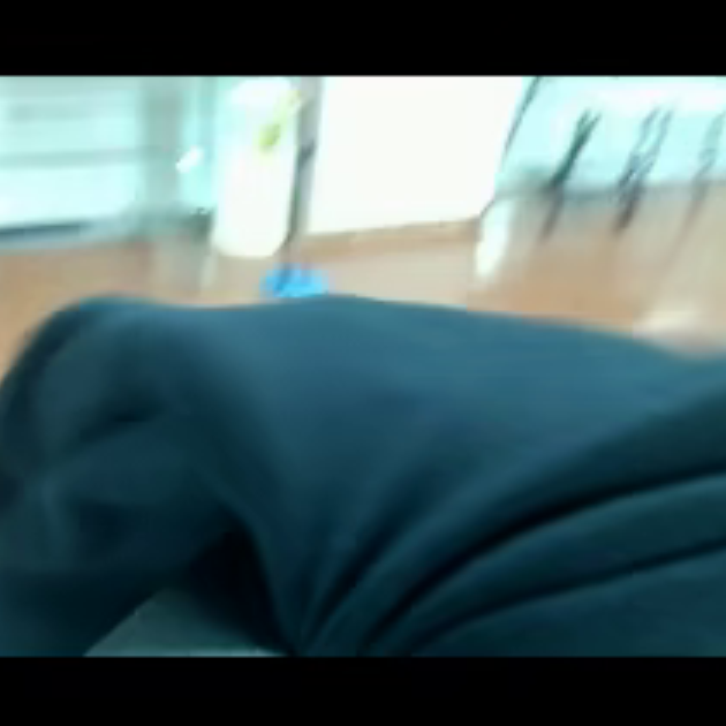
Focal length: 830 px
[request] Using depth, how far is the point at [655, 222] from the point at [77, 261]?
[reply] 1.23 meters
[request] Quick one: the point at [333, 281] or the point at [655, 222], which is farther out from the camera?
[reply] the point at [655, 222]
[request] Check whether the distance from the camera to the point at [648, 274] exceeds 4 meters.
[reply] nope
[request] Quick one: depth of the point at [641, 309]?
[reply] 1.53 meters
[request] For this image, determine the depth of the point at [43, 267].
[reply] 1.33 meters
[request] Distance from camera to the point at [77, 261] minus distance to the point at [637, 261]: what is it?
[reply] -0.33 meters
